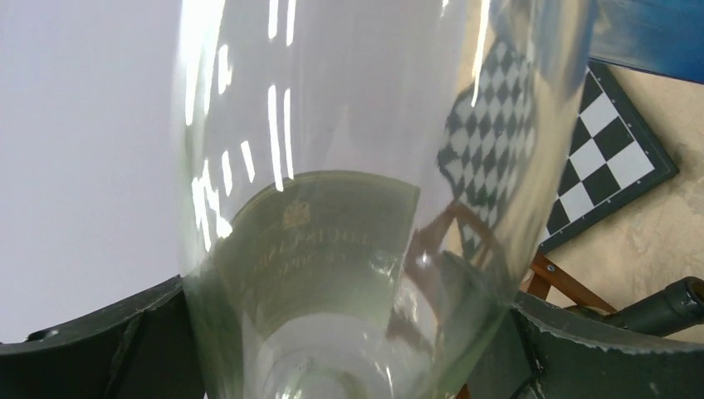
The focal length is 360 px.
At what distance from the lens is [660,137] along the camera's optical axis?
0.35 m

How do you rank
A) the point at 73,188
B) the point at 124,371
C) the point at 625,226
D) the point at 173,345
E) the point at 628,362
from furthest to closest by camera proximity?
the point at 73,188, the point at 625,226, the point at 173,345, the point at 124,371, the point at 628,362

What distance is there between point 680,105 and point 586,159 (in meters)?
0.09

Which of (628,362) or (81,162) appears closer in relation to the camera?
(628,362)

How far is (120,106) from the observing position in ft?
1.38

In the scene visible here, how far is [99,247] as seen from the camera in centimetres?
42.1

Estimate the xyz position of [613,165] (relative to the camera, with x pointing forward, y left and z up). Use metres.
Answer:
(0.374, -0.271, 0.040)

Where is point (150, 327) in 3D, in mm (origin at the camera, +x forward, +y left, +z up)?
(88, 51, -31)

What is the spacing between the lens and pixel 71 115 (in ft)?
1.33

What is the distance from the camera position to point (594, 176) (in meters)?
0.40

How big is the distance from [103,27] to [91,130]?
11.9 cm

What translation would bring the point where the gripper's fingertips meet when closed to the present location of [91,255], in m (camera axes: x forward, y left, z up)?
(0.270, 0.307, -0.038)

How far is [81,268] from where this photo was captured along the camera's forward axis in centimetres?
41.3

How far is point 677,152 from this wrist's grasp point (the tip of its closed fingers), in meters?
0.37

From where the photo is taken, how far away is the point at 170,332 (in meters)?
0.10

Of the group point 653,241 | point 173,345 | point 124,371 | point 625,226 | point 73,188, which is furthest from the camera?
point 73,188

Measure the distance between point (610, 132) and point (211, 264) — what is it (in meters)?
0.42

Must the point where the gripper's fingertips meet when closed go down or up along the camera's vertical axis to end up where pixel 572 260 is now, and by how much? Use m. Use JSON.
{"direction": "down", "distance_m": 0.047}

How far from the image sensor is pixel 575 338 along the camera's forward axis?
6.5 centimetres

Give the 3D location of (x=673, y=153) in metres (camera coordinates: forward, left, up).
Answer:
(0.336, -0.302, 0.047)

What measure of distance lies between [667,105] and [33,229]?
0.68 meters

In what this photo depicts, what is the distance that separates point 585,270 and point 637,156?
0.14 m

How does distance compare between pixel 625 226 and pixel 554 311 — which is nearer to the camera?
pixel 554 311

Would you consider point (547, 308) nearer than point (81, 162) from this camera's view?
Yes

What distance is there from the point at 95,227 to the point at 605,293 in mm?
592

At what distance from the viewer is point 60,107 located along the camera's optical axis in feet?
1.32

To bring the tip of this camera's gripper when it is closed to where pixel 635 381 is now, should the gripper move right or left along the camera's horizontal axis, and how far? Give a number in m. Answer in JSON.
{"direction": "right", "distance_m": 0.048}
